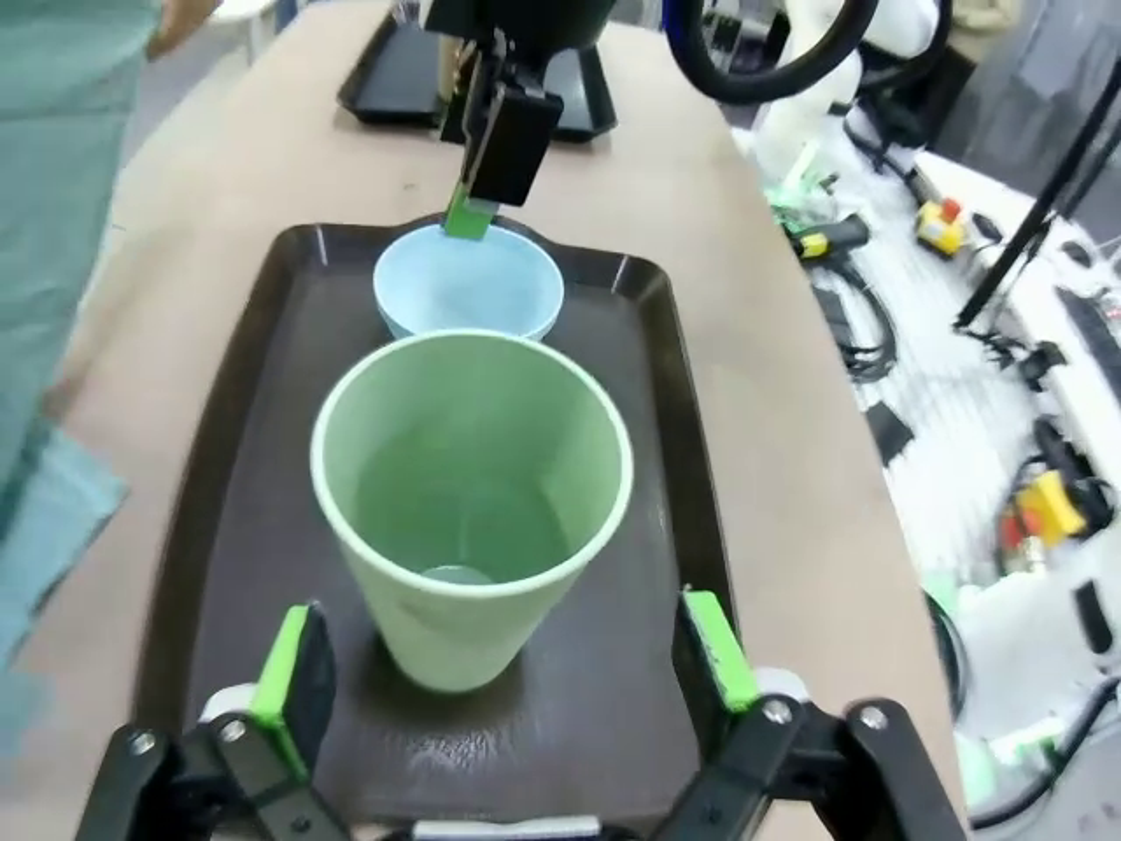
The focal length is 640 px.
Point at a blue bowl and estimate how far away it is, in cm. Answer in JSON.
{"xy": [438, 281], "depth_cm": 38.7}
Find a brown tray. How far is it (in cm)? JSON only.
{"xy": [582, 731], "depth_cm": 28.1}
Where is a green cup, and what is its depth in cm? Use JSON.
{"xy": [473, 465], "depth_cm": 24.2}
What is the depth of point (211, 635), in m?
0.272
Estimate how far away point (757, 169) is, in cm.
91.6
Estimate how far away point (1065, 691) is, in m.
0.349
